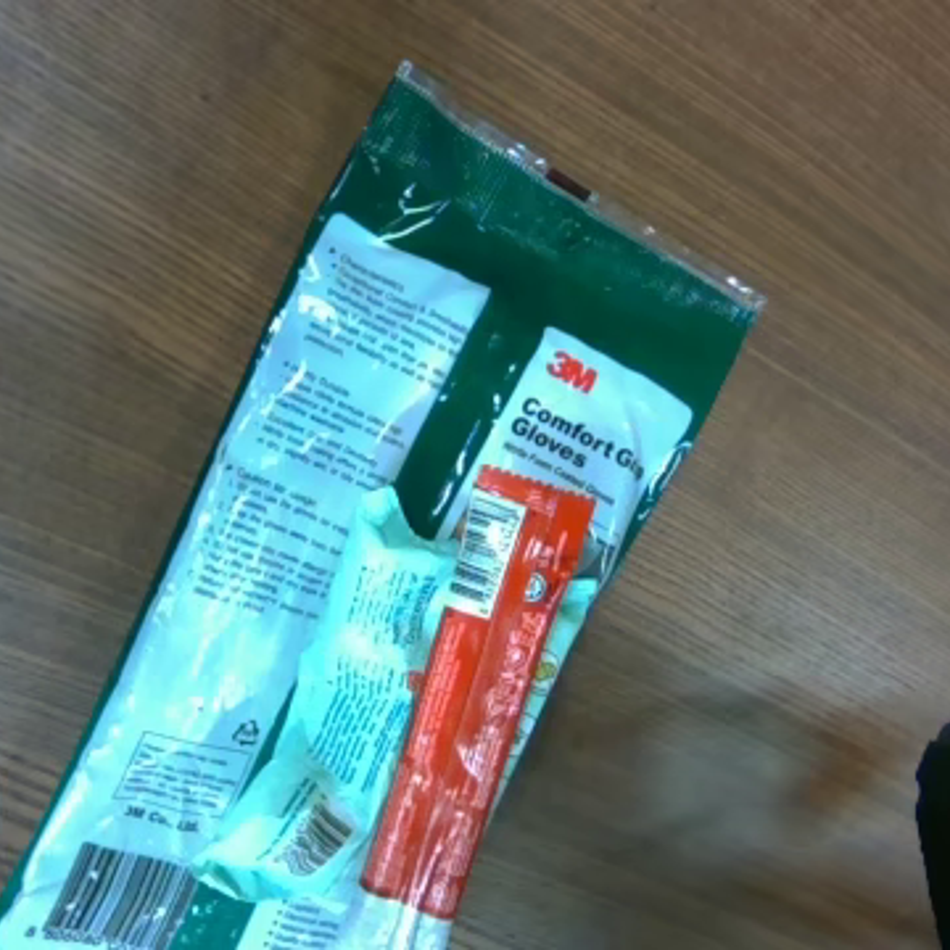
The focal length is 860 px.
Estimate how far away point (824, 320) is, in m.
0.302
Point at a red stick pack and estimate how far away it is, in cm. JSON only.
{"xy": [529, 515], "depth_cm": 23.0}
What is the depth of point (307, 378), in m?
0.243
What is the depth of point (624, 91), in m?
0.273
